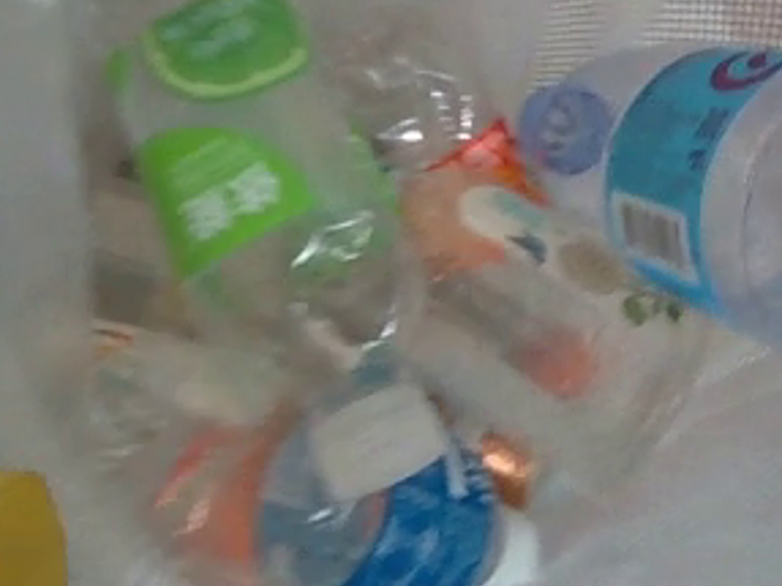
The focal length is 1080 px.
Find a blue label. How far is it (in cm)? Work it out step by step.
Location: (668, 162)
Edge pixels: (645, 277), (723, 50)
Span in pixels = sqrt((723 - 645)^2 + (277 - 50)^2) = 240 px
Real span: about 6.1 cm
Distance = focal length * real span / span in pixels = 1080 * 6.1 / 240 = 27.4 cm
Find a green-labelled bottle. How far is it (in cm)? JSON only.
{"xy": [241, 170], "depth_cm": 27.6}
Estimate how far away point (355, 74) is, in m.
0.381
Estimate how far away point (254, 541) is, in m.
0.308
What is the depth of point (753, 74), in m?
0.253
